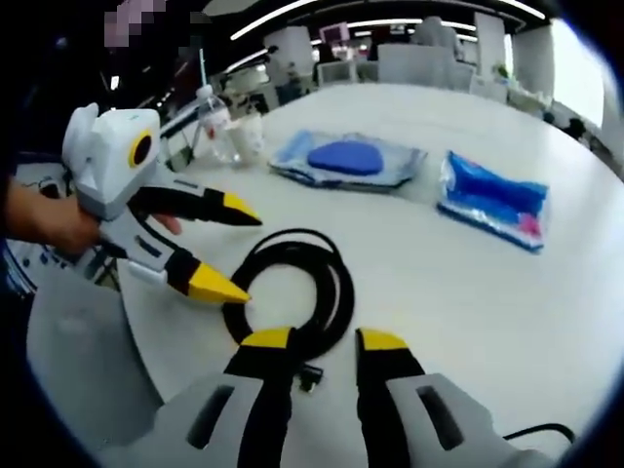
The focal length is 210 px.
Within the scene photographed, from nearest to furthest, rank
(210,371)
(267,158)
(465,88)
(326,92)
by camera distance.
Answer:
(210,371) < (267,158) < (326,92) < (465,88)

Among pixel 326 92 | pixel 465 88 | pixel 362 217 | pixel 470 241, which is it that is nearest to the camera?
pixel 470 241

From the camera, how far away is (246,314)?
0.153 metres

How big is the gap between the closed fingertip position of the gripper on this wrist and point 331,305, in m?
0.014

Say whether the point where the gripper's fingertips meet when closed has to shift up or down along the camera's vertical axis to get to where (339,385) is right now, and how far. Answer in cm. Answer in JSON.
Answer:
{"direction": "down", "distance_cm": 3.8}

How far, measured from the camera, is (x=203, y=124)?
1.040 feet

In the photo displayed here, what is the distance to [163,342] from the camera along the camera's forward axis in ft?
0.467

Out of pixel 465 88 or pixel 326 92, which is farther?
pixel 465 88

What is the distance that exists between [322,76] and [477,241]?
298.5 centimetres

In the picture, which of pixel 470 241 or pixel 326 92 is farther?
pixel 326 92

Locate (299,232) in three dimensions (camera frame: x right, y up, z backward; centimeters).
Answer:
(-2.1, 0.4, -20.2)

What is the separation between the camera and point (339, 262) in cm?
16.1

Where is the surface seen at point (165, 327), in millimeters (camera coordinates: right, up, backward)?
(-163, -94, -155)

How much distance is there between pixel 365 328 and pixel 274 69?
400.4 centimetres

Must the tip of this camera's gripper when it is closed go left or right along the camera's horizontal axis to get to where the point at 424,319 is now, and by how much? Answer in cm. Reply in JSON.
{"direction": "right", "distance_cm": 6.0}

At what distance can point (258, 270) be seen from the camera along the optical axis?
0.177 meters

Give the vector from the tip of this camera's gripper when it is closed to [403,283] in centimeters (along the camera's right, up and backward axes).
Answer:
(5.0, 2.1, -1.7)

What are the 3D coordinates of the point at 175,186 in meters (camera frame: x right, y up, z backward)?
(-0.131, 0.045, -0.149)

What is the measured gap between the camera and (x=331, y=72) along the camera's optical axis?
2.104 meters

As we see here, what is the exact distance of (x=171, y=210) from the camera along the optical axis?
155 millimetres

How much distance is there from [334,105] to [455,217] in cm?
52.5

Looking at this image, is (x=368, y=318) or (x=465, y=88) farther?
(x=465, y=88)

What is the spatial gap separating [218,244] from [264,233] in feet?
0.197

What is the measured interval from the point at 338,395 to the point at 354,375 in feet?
0.055

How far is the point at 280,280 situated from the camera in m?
0.169

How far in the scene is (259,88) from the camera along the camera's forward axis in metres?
3.237

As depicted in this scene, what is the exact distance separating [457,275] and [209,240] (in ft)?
0.860
